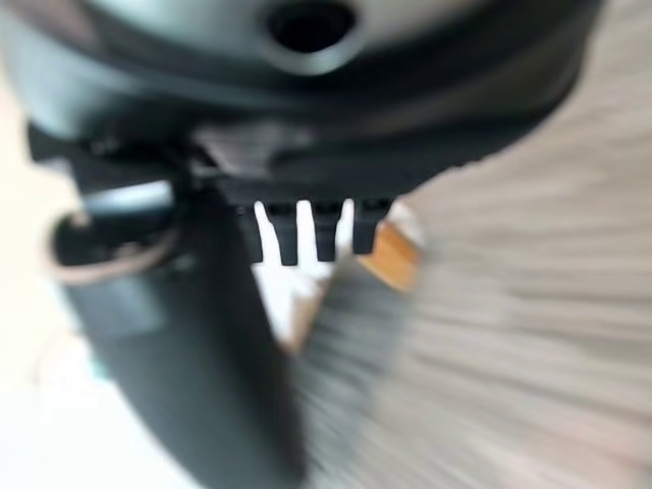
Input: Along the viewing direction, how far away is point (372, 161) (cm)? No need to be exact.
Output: Approx. 6 cm.
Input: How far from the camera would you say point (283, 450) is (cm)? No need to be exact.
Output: Approx. 9 cm.
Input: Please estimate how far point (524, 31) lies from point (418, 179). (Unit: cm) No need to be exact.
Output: Approx. 4 cm.
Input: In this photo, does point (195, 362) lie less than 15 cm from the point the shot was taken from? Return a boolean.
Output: True
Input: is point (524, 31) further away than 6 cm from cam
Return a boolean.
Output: False
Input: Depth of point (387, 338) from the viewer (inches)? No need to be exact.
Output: Approx. 34 in.
